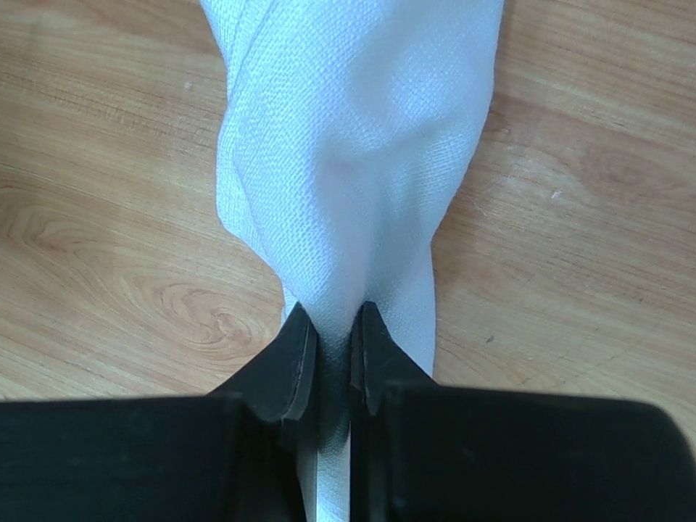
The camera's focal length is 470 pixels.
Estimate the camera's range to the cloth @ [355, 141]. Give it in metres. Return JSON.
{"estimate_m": 0.108}
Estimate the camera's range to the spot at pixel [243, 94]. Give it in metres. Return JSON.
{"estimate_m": 0.105}
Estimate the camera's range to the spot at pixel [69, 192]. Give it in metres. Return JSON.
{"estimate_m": 0.171}
